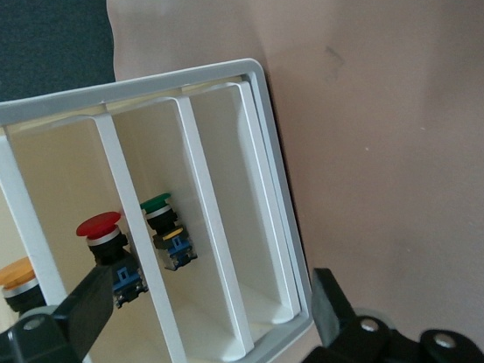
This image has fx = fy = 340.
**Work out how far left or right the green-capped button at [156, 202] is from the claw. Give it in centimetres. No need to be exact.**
left 7

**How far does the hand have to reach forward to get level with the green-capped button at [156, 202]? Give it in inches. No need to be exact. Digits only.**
8

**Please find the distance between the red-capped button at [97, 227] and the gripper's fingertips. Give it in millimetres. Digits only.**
161

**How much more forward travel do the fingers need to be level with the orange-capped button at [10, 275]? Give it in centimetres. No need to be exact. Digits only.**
7

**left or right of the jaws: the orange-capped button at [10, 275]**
left

